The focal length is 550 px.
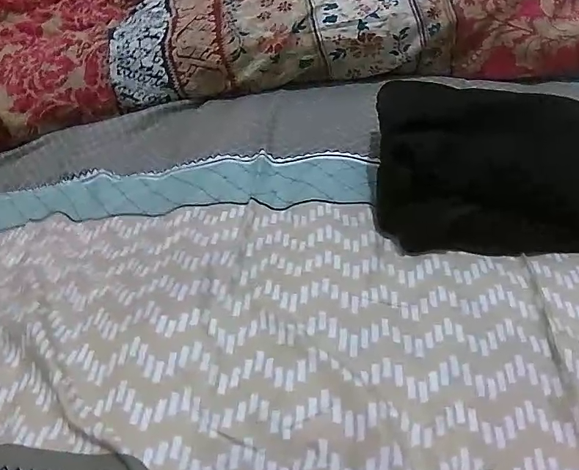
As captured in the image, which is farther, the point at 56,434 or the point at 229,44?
the point at 229,44

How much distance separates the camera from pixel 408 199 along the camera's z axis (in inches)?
15.97

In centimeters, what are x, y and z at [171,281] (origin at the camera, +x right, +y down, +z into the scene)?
(-8.6, 3.2, 39.0)

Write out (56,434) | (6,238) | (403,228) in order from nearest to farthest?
(56,434) → (403,228) → (6,238)

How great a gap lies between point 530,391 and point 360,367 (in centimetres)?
10.1

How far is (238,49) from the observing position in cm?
65.6

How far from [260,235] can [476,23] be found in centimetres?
42.8

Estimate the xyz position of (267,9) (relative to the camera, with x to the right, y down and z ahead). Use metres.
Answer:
(-0.029, -0.291, 0.660)

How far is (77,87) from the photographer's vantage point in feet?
2.188

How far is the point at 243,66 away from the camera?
2.180ft

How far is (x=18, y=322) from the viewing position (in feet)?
1.187

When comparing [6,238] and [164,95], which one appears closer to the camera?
[6,238]

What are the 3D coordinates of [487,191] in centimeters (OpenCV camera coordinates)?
(14.5, -3.6, 38.8)

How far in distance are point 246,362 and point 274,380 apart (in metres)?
0.023

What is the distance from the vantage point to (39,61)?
681 mm

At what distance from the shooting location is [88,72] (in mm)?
666

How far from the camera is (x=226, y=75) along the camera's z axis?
0.671 meters

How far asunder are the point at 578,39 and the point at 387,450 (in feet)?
2.098

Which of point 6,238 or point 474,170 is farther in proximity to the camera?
point 6,238

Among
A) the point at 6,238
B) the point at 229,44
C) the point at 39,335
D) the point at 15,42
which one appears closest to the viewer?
the point at 39,335

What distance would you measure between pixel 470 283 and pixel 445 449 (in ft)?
0.463

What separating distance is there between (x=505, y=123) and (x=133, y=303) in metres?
0.330

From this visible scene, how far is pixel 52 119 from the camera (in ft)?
2.217
